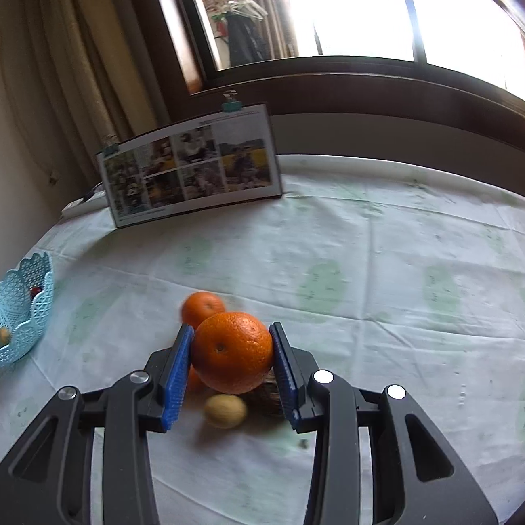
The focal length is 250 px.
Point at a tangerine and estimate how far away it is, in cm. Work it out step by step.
Position in the image: (202, 309)
Edges: (181, 319), (218, 296)
Apparent span = sqrt((218 - 181)^2 + (319 - 296)^2) = 44 px
Real span: about 3.6 cm
Depth = focal length * real span / apparent span = 250 * 3.6 / 44 = 20.5 cm
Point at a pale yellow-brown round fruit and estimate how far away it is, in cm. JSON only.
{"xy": [225, 411], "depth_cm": 13.9}
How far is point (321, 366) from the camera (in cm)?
16.5
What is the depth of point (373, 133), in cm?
50.7
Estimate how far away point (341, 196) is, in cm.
31.8
